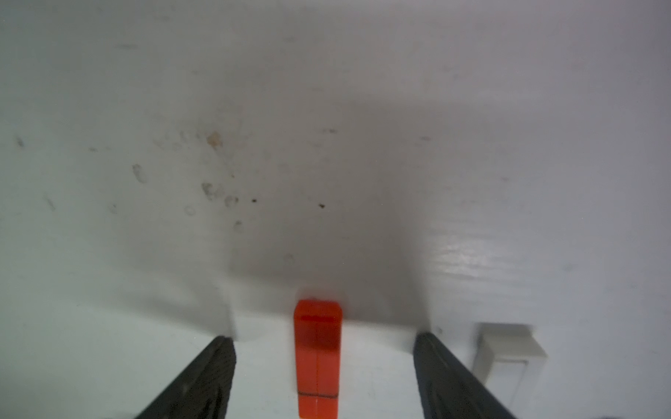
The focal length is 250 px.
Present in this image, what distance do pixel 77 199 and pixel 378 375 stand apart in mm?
121

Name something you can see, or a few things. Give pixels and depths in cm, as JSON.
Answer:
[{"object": "red USB flash drive", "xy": [317, 363], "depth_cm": 9.2}, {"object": "white drive", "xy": [509, 351], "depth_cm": 8.7}]

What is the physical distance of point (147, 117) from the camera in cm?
6.5

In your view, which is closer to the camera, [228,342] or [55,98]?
[55,98]

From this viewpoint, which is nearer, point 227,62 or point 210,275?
point 227,62

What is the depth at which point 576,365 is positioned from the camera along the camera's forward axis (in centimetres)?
9.4

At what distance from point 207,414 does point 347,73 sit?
0.342 ft

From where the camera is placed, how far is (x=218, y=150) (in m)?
0.07

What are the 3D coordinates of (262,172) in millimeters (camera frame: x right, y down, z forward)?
(-21, -10, 70)

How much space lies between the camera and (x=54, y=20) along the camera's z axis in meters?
0.06

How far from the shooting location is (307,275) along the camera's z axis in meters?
0.08

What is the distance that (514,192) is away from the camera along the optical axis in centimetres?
6.9

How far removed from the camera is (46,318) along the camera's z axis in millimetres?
97

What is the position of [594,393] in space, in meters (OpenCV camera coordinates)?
(0.099, 0.066, 0.099)

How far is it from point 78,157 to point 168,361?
83 mm

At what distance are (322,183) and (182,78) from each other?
0.04 metres

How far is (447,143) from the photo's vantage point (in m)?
0.06

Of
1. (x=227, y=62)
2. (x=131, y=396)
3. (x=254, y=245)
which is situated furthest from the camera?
(x=131, y=396)
